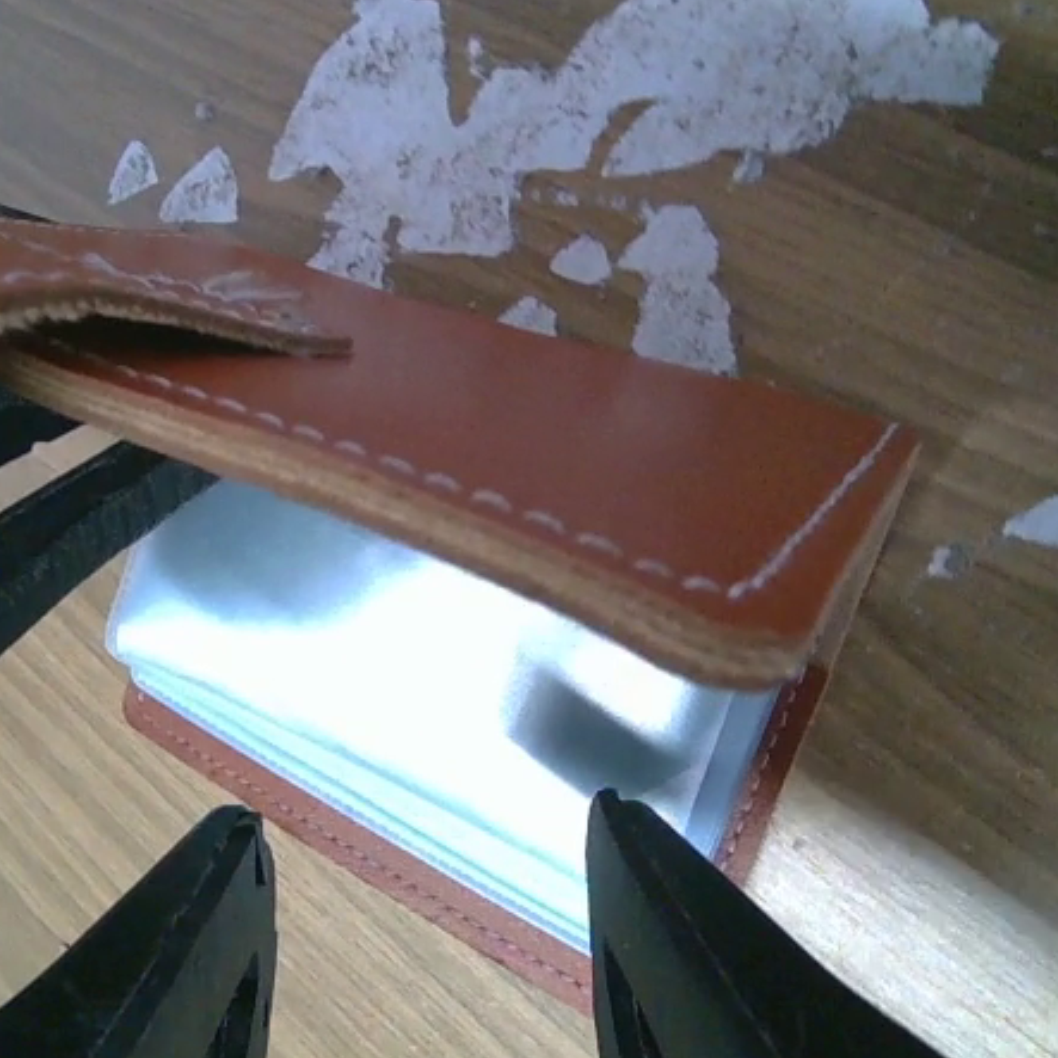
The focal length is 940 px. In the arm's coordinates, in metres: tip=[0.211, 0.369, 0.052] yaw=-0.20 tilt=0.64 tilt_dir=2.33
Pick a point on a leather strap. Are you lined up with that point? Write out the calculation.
Leather strap: at (223, 349)
Spot straight below the gripper: (528, 783)
Gap right in the picture: about -0.017 m
Gap up in the picture: about 0.051 m
Picture right, in the arm's axes = (cos(yaw), sin(yaw)) = (cos(-0.20), sin(-0.20)) = (0.980, -0.199)
Picture up, in the arm's axes = (-sin(yaw), cos(yaw)) = (0.199, 0.980)
Move = gap right * picture right + gap up * picture up = -0.017 * (0.980, -0.199) + 0.051 * (0.199, 0.980) = (-0.007, 0.053) m
Target = tip + move = (0.211, 0.369) + (-0.007, 0.053) = (0.204, 0.422) m
Distance to move = sqrt((-0.007)^2 + 0.053^2) = 0.053 m
Lined up (within 0.02 m)? 0.053 >= 0.02, so no
